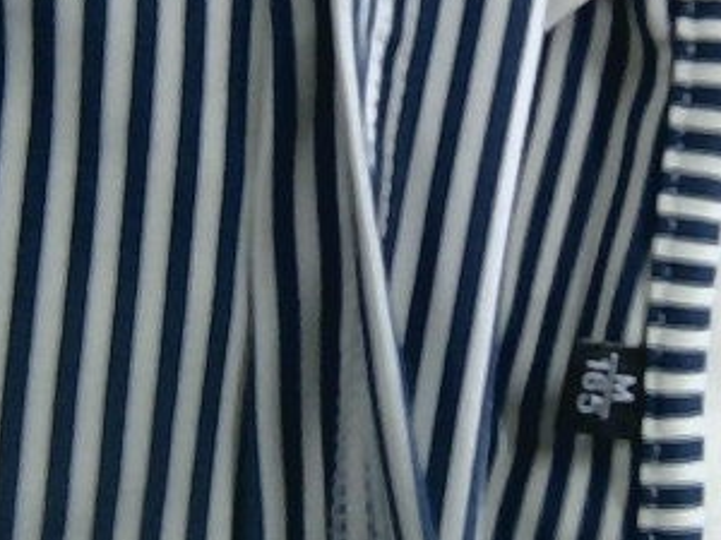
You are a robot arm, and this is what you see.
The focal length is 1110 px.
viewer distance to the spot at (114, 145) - 15 centimeters.
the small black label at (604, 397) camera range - 16 centimeters.
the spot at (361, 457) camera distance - 15 centimeters.
